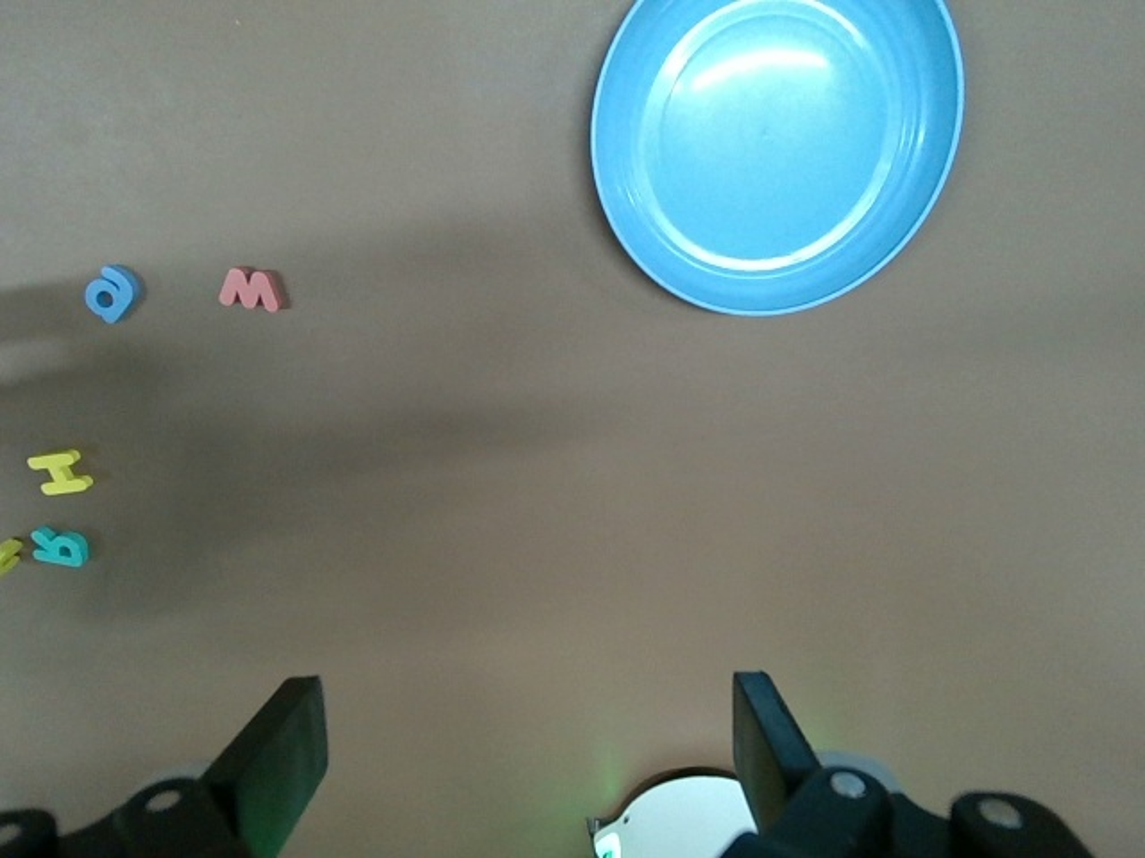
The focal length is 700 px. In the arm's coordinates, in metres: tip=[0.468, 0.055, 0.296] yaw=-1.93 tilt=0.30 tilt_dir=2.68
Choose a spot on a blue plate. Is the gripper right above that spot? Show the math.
Blue plate: at (777, 134)
Where the gripper would land: (567, 335)
Offset right in the image ≈ 0.117 m
Offset up in the image ≈ 0.117 m
Image right, in the arm's axes = (cos(yaw), sin(yaw)) = (cos(-1.93), sin(-1.93)) = (-0.352, -0.936)
Image up, in the arm's axes = (-sin(yaw), cos(yaw)) = (0.936, -0.352)
Move = offset right × image right + offset up × image up = 0.117 × (-0.352, -0.936) + 0.117 × (0.936, -0.352) = (0.068, -0.151) m
New position = tip + move = (0.468, 0.055) + (0.068, -0.151) = (0.536, -0.096) m
Distance to move = √(0.068² + (-0.151)²) = 0.166 m
Lined up (within 0.02 m)? 0.166 ≥ 0.02, so no
